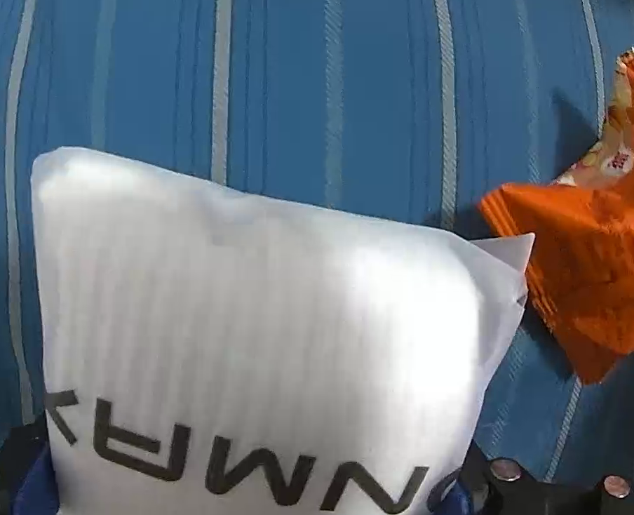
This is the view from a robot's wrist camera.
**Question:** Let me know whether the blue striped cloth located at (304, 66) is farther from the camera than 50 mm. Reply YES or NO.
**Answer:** YES.

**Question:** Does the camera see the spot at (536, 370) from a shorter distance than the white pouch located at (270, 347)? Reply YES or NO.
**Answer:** NO.

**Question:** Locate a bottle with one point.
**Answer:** I can't tell, because I don't see any bottle.

